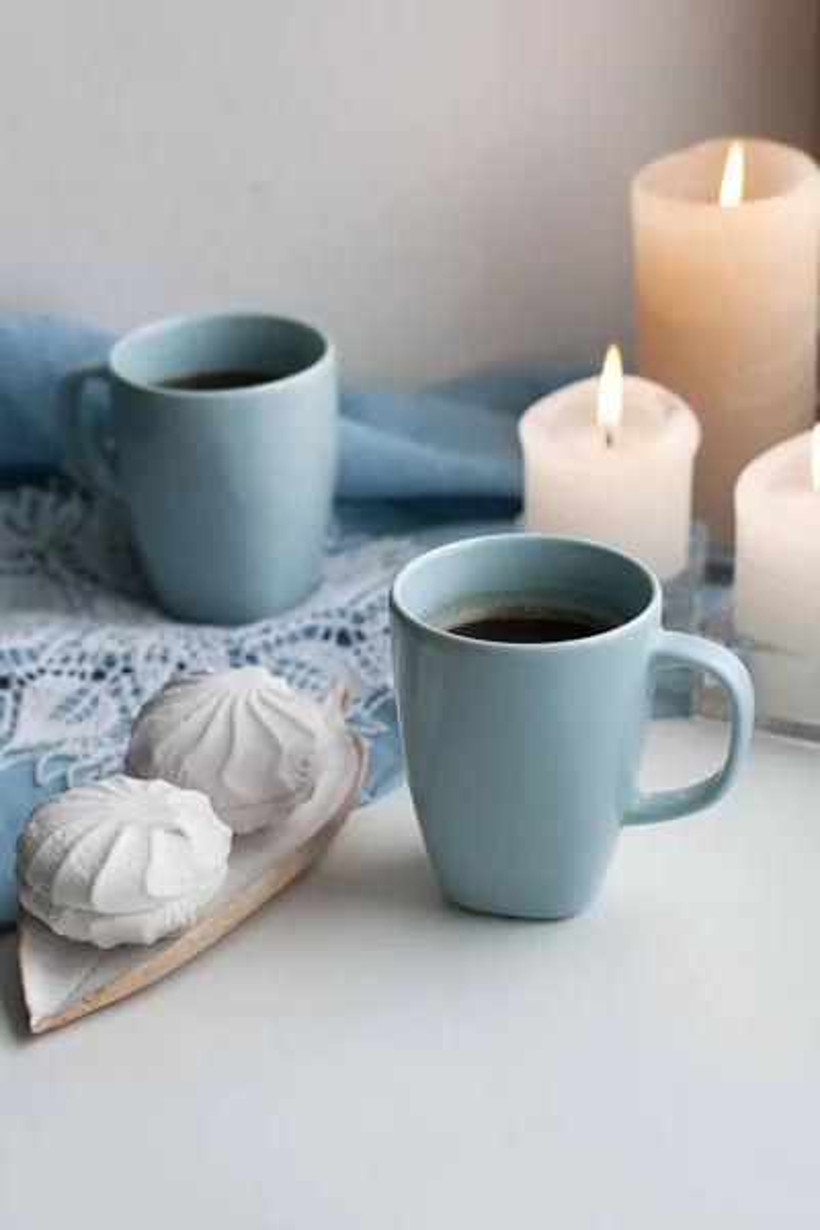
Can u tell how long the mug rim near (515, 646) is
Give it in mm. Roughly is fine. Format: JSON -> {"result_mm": 80}
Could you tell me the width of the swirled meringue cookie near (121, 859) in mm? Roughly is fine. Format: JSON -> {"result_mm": 64}
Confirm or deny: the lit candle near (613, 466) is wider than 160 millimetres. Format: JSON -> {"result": false}
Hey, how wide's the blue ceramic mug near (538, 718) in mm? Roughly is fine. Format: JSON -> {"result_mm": 114}
